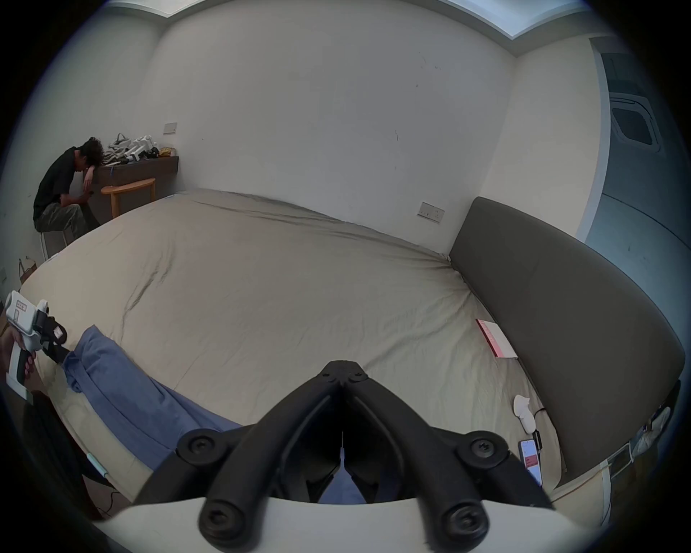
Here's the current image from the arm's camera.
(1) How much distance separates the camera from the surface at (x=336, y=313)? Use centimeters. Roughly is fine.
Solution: 56 centimeters.
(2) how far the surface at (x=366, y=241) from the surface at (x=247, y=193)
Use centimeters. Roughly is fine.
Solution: 92 centimeters.
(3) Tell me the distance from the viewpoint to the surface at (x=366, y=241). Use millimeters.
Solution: 1122 millimeters.
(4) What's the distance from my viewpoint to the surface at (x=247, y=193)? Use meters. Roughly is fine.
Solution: 1.27 meters.
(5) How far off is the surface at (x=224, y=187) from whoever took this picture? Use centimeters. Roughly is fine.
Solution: 124 centimeters.
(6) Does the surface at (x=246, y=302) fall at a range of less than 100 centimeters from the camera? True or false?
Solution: True.
